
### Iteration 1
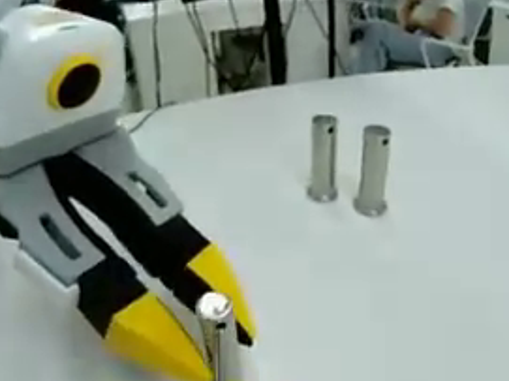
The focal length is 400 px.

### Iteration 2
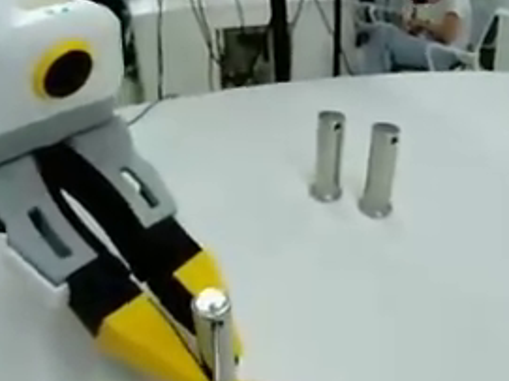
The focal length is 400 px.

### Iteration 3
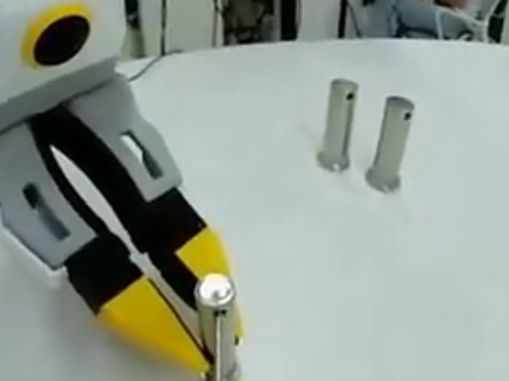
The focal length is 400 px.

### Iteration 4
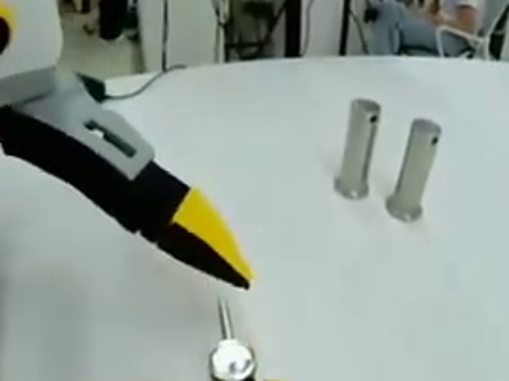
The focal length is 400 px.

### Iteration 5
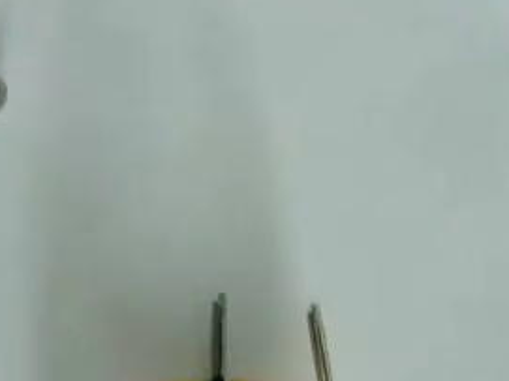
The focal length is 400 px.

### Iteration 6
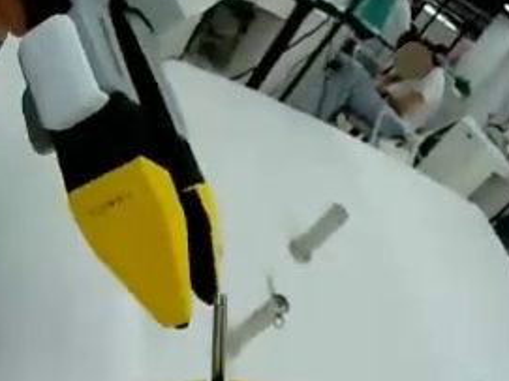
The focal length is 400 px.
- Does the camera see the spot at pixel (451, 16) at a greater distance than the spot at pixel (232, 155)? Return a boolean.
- True
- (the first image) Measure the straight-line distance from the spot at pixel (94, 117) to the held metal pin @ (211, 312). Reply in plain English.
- The distance separating the spot at pixel (94, 117) and the held metal pin @ (211, 312) is roughly 10.3 cm.
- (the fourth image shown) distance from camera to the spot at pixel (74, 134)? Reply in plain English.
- Relative to the camera, the spot at pixel (74, 134) sits at a depth of 15.4 cm.
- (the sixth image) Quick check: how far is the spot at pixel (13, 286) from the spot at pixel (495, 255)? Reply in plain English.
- The direct distance between the spot at pixel (13, 286) and the spot at pixel (495, 255) works out to 95.6 cm.
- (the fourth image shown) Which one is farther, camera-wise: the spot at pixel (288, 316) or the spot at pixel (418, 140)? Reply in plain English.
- Checking the spot at pixel (288, 316) against the spot at pixel (418, 140), the farther from the camera turns out to be the spot at pixel (418, 140).
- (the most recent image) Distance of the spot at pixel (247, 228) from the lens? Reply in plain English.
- Seen from the camera, the spot at pixel (247, 228) lies at a depth of 36.3 cm.
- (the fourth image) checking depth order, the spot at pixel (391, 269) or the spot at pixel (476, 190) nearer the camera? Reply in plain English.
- Between the spot at pixel (391, 269) and the spot at pixel (476, 190), the one closer to the camera is the spot at pixel (391, 269).
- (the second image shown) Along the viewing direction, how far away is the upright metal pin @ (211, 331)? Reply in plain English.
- From where the picture was taken, the upright metal pin @ (211, 331) is about 12.7 cm away.
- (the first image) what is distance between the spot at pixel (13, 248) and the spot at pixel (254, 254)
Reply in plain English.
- distance from the spot at pixel (13, 248) to the spot at pixel (254, 254) is roughly 19.1 cm
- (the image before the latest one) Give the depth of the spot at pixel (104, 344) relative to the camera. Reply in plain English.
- From where the picture was taken, the spot at pixel (104, 344) is about 11.6 cm away.
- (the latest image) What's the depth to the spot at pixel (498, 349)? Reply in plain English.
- The estimated depth of the spot at pixel (498, 349) from the camera is 51.5 cm.
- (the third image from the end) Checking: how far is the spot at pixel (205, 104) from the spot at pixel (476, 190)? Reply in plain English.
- Between the spot at pixel (205, 104) and the spot at pixel (476, 190), the distance is 26.0 cm.
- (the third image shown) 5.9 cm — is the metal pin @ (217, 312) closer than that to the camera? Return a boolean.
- False
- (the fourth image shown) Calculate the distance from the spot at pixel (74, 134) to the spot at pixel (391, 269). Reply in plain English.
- As the crow flies, the spot at pixel (74, 134) to the spot at pixel (391, 269) is 17.9 cm.
